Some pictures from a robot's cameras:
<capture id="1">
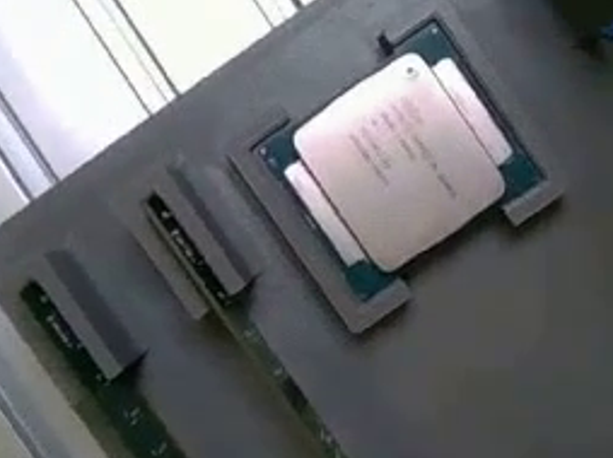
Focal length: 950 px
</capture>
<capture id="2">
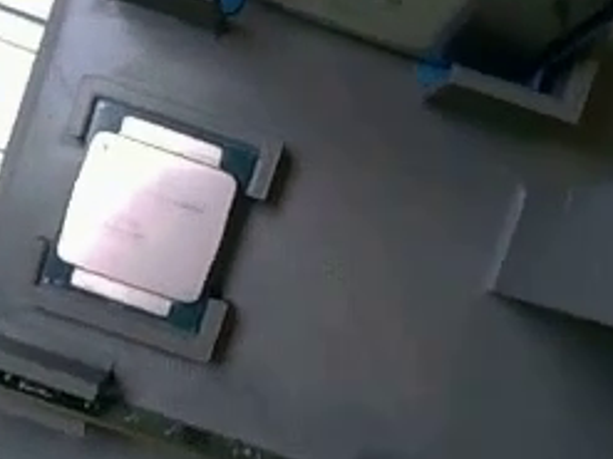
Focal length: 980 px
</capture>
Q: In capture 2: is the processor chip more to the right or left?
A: left
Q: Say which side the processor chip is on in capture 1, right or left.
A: right
